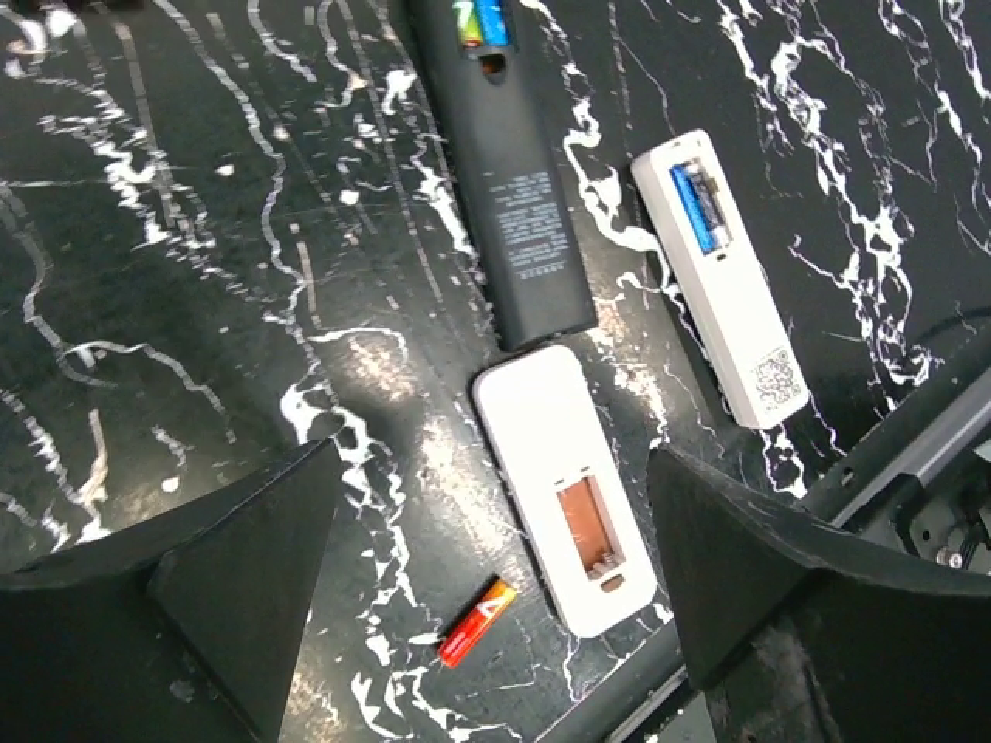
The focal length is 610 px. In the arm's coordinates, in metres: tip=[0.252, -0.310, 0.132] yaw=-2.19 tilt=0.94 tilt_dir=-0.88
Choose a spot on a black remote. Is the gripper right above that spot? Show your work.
Black remote: at (519, 203)
Where the gripper would land: (400, 428)
Error right in the picture ≈ 0.046 m
Error up in the picture ≈ 0.098 m
Picture right, in the arm's axes = (cos(yaw), sin(yaw)) = (cos(-2.19), sin(-2.19)) = (-0.580, -0.814)
Picture up, in the arm's axes = (-sin(yaw), cos(yaw)) = (0.814, -0.580)
Move = error right · picture right + error up · picture up = 0.046 · (-0.580, -0.814) + 0.098 · (0.814, -0.580) = (0.053, -0.094) m
Target = tip + move = (0.252, -0.310) + (0.053, -0.094) = (0.305, -0.404) m
Distance to move = √(0.053² + (-0.094)²) = 0.108 m
Lined up (within 0.02 m)? 0.108 ≥ 0.02, so no
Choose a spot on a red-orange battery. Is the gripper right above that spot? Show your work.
Red-orange battery: at (476, 621)
Where the gripper would land: (400, 428)
Error right in the picture ≈ 0.033 m
Error up in the picture ≈ -0.086 m
Picture right, in the arm's axes = (cos(yaw), sin(yaw)) = (cos(-2.19), sin(-2.19)) = (-0.580, -0.814)
Picture up, in the arm's axes = (-sin(yaw), cos(yaw)) = (0.814, -0.580)
Move = error right · picture right + error up · picture up = 0.033 · (-0.580, -0.814) + (-0.086) · (0.814, -0.580) = (-0.089, 0.023) m
Target = tip + move = (0.252, -0.310) + (-0.089, 0.023) = (0.163, -0.287) m
Distance to move = √((-0.089)² + 0.023²) = 0.092 m
Lined up (within 0.02 m)? 0.092 ≥ 0.02, so no
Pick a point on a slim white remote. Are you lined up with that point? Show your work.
Slim white remote: at (720, 271)
Where the gripper would land: (400, 428)
Error right in the picture ≈ 0.149 m
Error up in the picture ≈ 0.075 m
Picture right, in the arm's axes = (cos(yaw), sin(yaw)) = (cos(-2.19), sin(-2.19)) = (-0.580, -0.814)
Picture up, in the arm's axes = (-sin(yaw), cos(yaw)) = (0.814, -0.580)
Move = error right · picture right + error up · picture up = 0.149 · (-0.580, -0.814) + 0.075 · (0.814, -0.580) = (-0.025, -0.165) m
Target = tip + move = (0.252, -0.310) + (-0.025, -0.165) = (0.227, -0.475) m
Distance to move = √((-0.025)² + (-0.165)²) = 0.167 m
Lined up (within 0.02 m)? 0.167 ≥ 0.02, so no
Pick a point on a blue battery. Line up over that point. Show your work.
Blue battery: at (697, 209)
Where the gripper would land: (400, 428)
Error right in the picture ≈ 0.137 m
Error up in the picture ≈ 0.105 m
Picture right, in the arm's axes = (cos(yaw), sin(yaw)) = (cos(-2.19), sin(-2.19)) = (-0.580, -0.814)
Picture up, in the arm's axes = (-sin(yaw), cos(yaw)) = (0.814, -0.580)
Move = error right · picture right + error up · picture up = 0.137 · (-0.580, -0.814) + 0.105 · (0.814, -0.580) = (0.006, -0.172) m
Target = tip + move = (0.252, -0.310) + (0.006, -0.172) = (0.258, -0.482) m
Distance to move = √(0.006² + (-0.172)²) = 0.172 m
Lined up before the move (within 0.02 m)? 0.172 ≥ 0.02, so no
